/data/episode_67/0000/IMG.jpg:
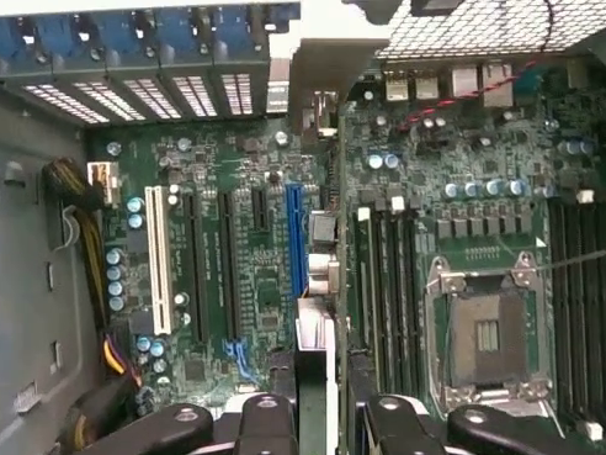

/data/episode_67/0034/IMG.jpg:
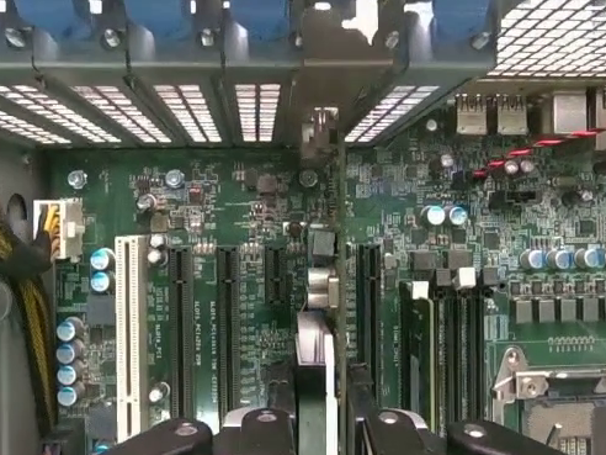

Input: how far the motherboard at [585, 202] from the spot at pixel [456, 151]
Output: 6.4 cm.
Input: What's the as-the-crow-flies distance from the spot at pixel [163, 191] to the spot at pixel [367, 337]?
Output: 10.9 cm.
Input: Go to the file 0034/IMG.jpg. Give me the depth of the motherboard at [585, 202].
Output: 22.2 cm.
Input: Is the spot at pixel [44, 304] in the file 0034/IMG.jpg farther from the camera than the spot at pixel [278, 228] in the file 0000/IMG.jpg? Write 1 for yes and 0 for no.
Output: 0
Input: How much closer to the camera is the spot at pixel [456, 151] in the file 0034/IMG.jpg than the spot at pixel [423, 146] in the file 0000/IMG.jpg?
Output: 7.5 cm.
